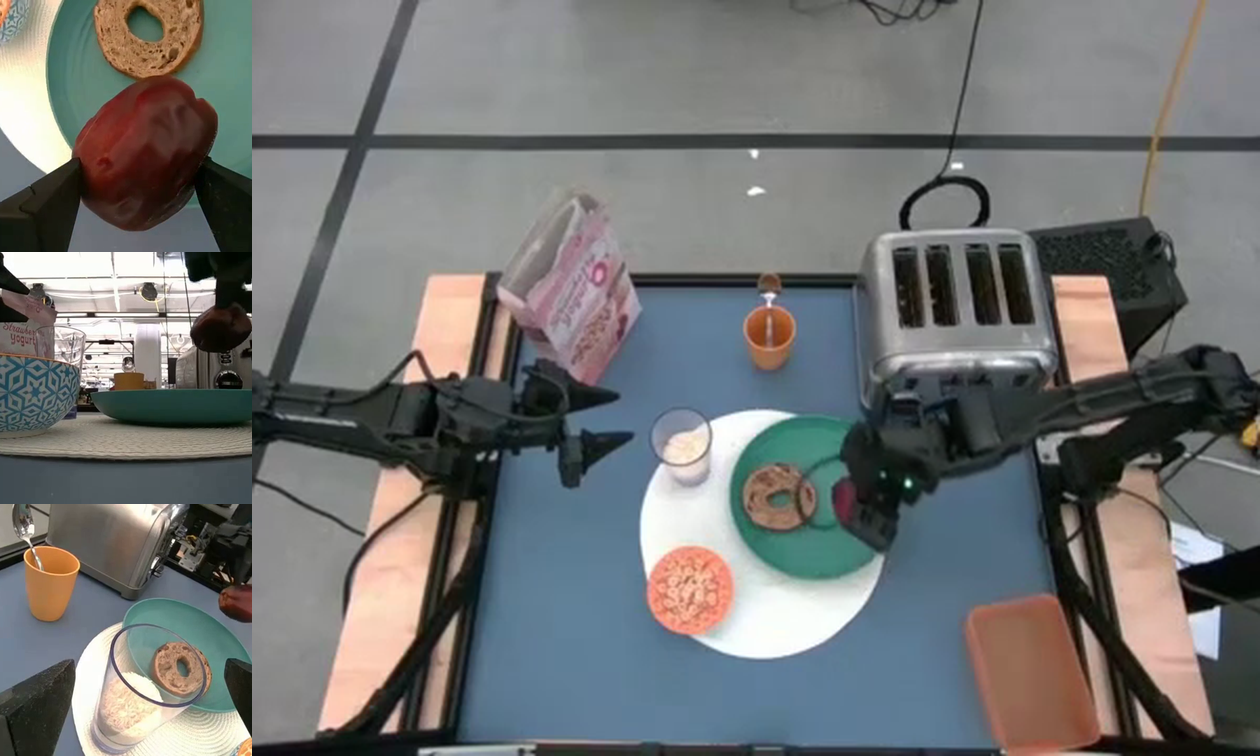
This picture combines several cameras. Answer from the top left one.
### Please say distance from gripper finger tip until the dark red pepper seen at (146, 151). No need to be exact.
That's about 0.02 m.

